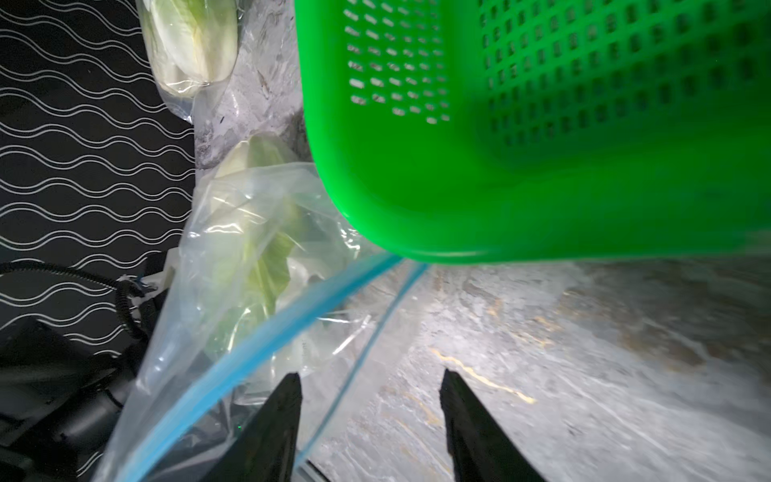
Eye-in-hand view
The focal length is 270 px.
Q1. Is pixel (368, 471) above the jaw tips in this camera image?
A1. no

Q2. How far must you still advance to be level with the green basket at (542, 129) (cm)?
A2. 8.9

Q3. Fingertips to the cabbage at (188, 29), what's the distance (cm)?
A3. 44.4

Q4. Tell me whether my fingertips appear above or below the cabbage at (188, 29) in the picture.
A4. below

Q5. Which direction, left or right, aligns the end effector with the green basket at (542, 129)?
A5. right

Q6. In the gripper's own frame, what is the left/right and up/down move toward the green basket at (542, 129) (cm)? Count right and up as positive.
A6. (8.8, 7.1)

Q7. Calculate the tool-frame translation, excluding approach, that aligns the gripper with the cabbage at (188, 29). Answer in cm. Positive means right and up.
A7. (-23.5, 15.4)

